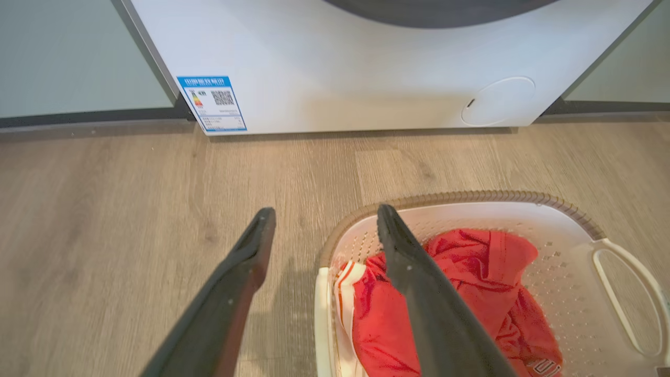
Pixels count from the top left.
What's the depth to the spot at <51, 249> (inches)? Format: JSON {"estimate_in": 14.5}
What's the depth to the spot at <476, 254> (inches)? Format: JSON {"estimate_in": 12.1}
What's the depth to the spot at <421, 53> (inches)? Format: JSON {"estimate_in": 12.8}
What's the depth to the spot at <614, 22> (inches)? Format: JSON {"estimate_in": 11.9}
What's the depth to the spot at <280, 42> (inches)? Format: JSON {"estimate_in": 11.7}
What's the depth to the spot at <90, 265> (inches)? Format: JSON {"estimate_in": 14.2}
